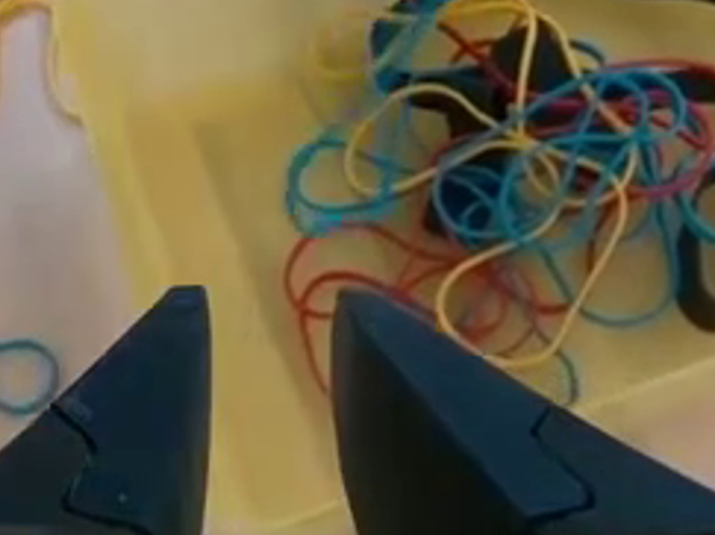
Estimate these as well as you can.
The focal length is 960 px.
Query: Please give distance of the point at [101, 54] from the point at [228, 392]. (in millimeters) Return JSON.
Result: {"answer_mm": 121}
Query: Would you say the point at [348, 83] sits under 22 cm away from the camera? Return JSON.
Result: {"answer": false}
